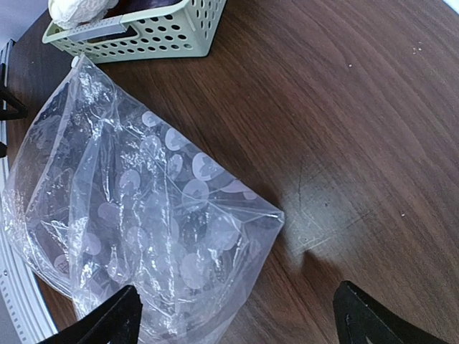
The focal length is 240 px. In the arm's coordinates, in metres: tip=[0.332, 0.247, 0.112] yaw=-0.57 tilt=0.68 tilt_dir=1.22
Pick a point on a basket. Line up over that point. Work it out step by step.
Basket: pixel (179, 30)
Where the gripper would land: (258, 268)
Gap right in the image ~ -0.057 m
Gap up in the image ~ 0.202 m
Image right, in the arm's axes = (cos(yaw), sin(yaw)) = (cos(-0.57), sin(-0.57)) = (0.842, -0.540)
Image up, in the arm's axes = (-sin(yaw), cos(yaw)) = (0.540, 0.842)
Move = gap right * image right + gap up * image up = -0.057 * (0.842, -0.540) + 0.202 * (0.540, 0.842) = (0.061, 0.201) m
New position = tip + move = (0.332, 0.247) + (0.061, 0.201) = (0.393, 0.448) m
Distance to move = sqrt(0.061**2 + 0.201**2) = 0.210 m
Lined up before the move (within 0.02 m)? 0.210 >= 0.02, so no
